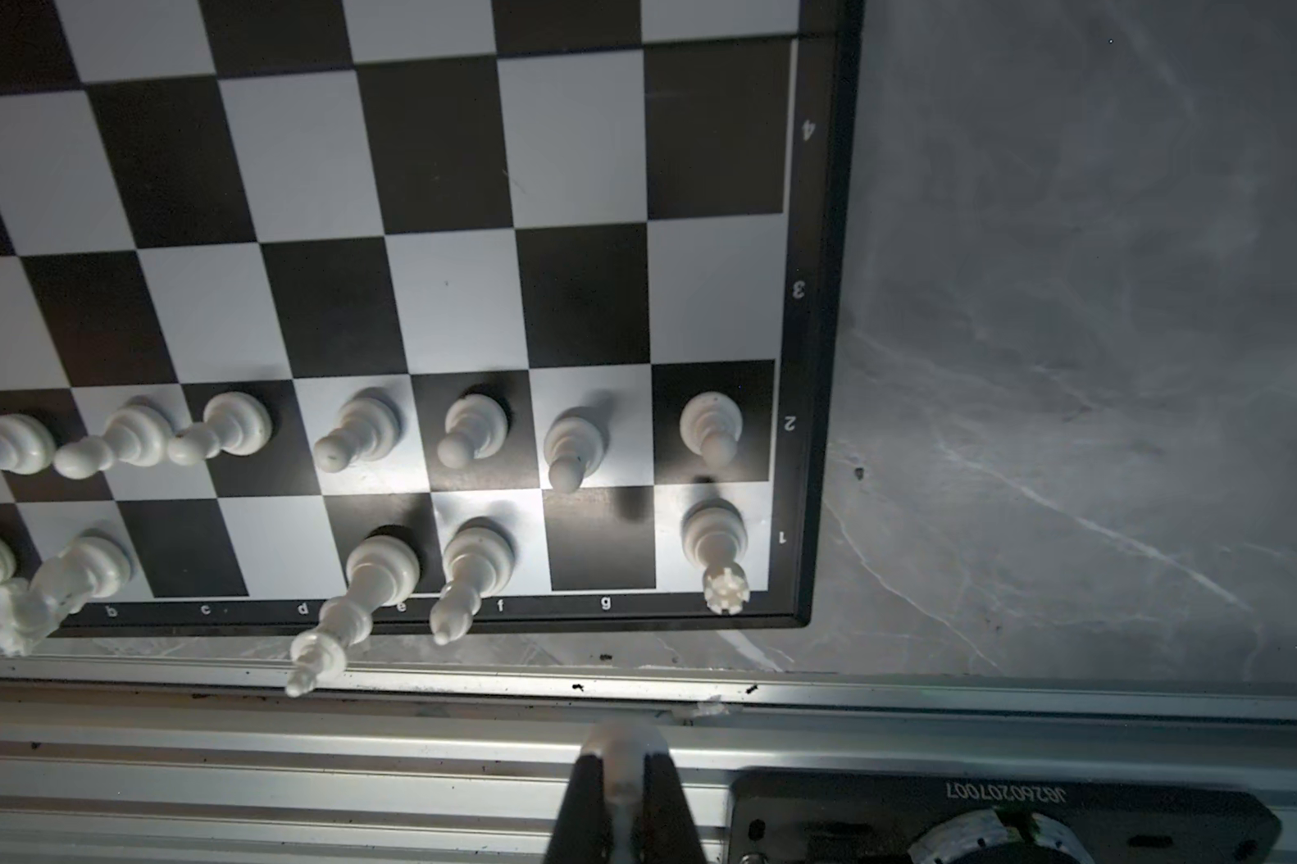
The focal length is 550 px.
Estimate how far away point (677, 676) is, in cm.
20.9
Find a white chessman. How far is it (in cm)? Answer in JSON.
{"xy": [381, 563], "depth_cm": 15.6}
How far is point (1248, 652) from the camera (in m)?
0.185
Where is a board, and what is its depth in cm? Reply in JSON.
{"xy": [310, 198], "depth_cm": 13.2}
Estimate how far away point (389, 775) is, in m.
0.226
